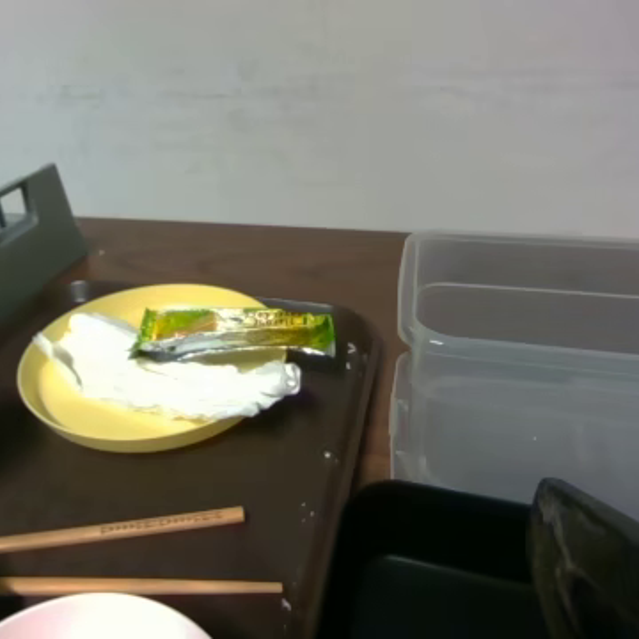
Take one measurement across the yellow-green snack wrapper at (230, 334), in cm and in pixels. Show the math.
Real size ~ 13.2 cm
Edges: (139, 334), (334, 334)
Size in the image = 334 - 139 = 195 px
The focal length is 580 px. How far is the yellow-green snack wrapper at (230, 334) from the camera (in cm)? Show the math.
Distance = focal length * real size / size in the image = 580 * 13.2 / 195 = 39.3 cm
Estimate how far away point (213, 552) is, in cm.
28.0
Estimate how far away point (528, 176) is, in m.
0.536
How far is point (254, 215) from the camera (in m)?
0.636
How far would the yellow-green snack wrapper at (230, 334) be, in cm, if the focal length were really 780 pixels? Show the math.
Distance = focal length * real size / size in the image = 780 * 13.2 / 195 = 52.8 cm
